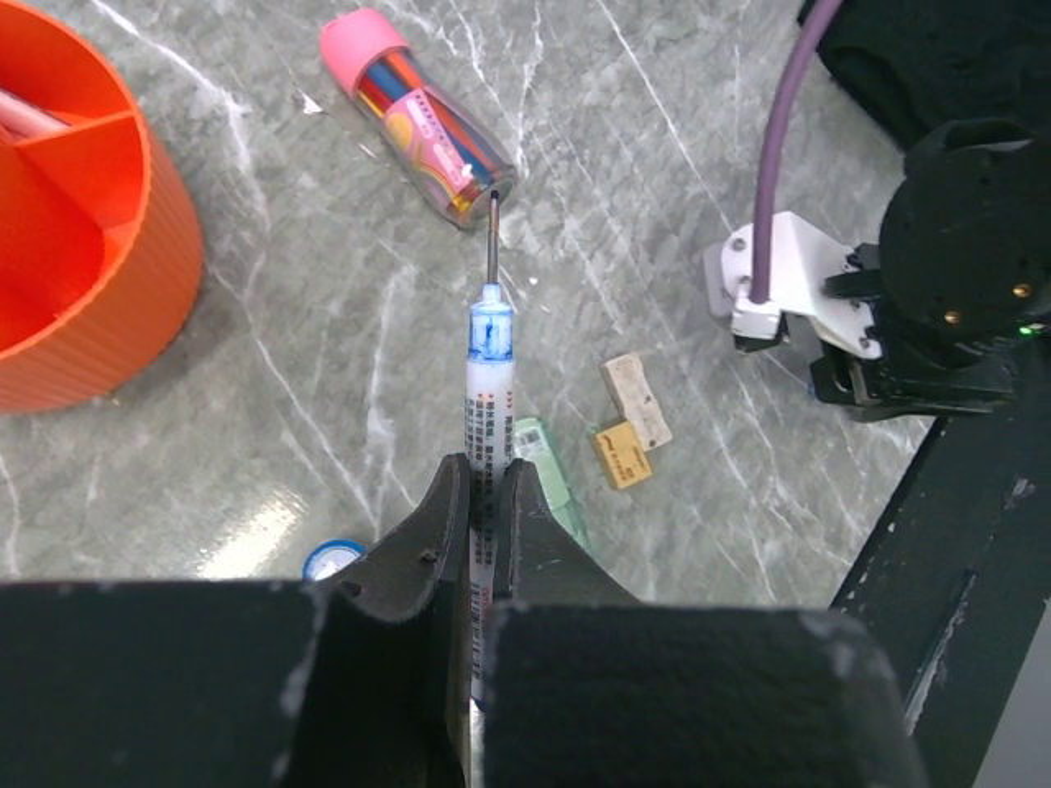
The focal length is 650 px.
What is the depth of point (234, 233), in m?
0.336
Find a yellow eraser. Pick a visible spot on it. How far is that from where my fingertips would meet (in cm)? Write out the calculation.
Where the fingertips would meet: at (497, 474), depth ≈ 14.9 cm
Yellow eraser: at (618, 444), depth ≈ 34.8 cm
Forward = object depth - fingertip depth = 34.8 - 14.9 = 19.9 cm
Right of the fingertips ≈ 5.7 cm
Down from the fingertips ≈ 0.7 cm
Straight-line distance = √(forward² + right² + down²) = √(19.9² + 5.7² + 0.7²) = 20.7 cm
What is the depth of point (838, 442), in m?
0.399
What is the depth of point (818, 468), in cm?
39.1
